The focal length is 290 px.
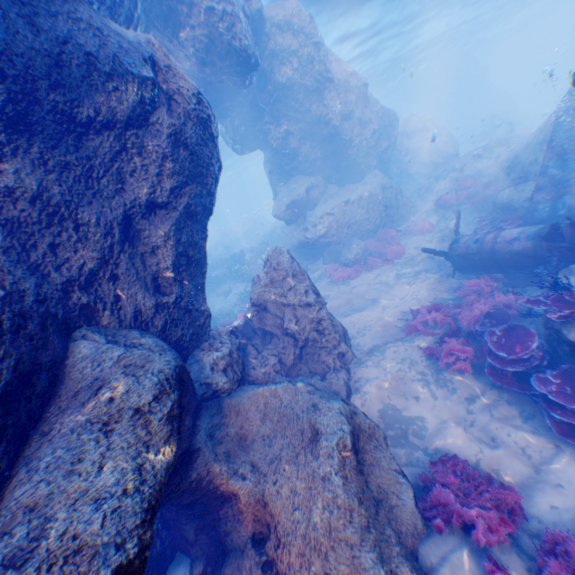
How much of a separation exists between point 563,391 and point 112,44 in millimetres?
10131

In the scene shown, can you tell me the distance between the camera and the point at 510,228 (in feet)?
30.1

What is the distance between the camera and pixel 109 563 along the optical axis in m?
2.28

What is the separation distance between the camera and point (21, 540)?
2289 mm

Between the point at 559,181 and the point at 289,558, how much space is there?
502 inches

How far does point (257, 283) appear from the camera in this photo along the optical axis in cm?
830

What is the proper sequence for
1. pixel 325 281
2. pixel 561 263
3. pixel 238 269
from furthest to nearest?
pixel 238 269 → pixel 325 281 → pixel 561 263

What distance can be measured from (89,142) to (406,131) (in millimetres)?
26954

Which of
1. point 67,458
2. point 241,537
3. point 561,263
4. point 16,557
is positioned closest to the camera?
point 16,557

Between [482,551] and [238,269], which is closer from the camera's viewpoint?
[482,551]

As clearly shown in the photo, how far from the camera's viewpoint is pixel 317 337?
8047 millimetres

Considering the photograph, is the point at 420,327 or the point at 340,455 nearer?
the point at 340,455

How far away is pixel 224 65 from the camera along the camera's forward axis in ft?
33.5

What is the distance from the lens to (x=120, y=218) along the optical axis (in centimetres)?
511

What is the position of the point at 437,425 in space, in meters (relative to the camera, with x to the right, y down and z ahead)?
(3.46, 3.19, 6.65)

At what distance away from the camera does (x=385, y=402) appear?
24.1ft

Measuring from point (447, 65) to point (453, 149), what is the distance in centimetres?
3021

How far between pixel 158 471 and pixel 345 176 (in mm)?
19213

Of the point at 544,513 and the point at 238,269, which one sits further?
the point at 238,269

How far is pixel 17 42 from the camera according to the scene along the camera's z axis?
12.3ft

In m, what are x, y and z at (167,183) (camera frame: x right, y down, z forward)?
(-2.33, -2.02, 5.59)

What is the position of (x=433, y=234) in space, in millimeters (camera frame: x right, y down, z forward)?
(7931, -2855, 15617)

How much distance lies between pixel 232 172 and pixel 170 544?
57.7 meters
